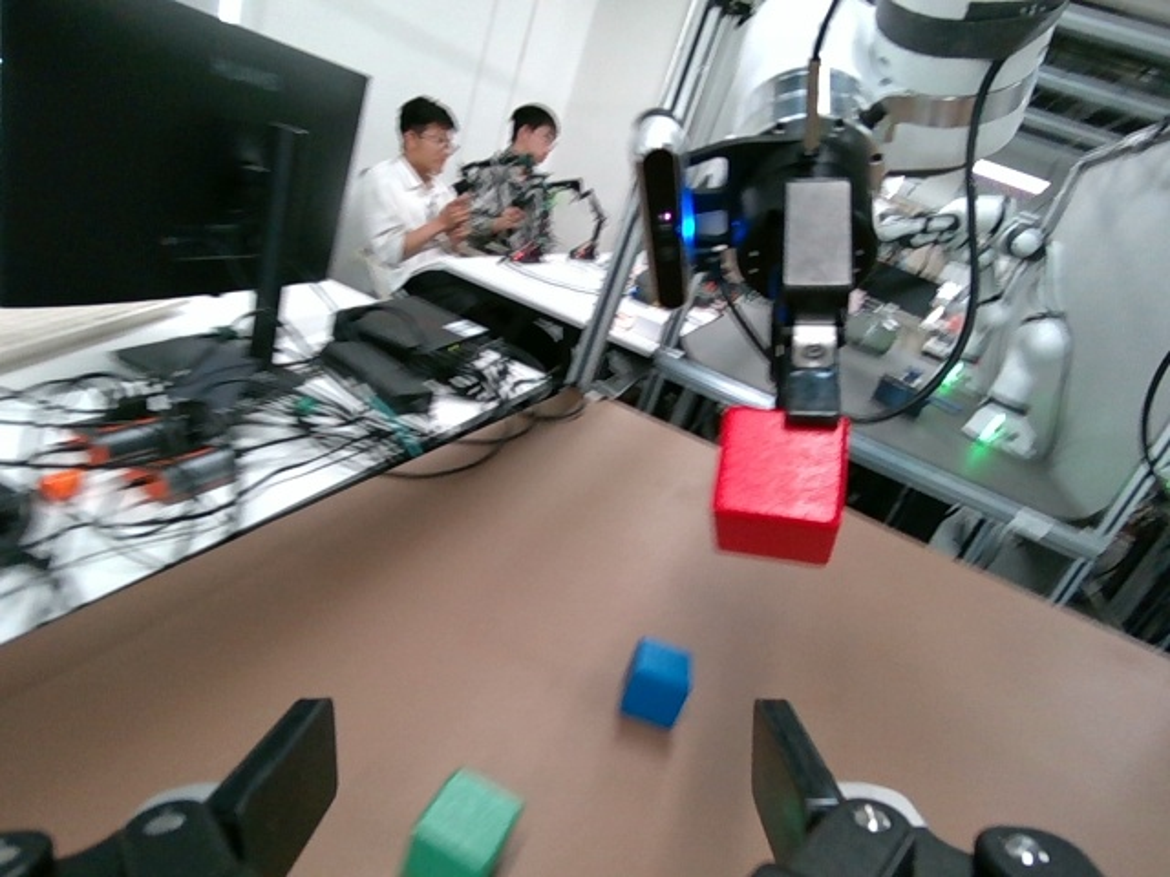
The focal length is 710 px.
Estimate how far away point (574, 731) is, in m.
0.576
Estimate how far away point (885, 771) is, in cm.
65.7
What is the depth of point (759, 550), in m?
0.333
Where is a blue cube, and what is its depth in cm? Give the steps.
Location: (657, 682)
Edges: (644, 723), (670, 645)
Size in the image = sqrt((670 - 644)^2 + (723 - 645)^2) = 82 px
Physical size ≈ 7.0 cm
Distance = focal length * physical size / size in the image = 710 * 7.0 / 82 = 60.6 cm
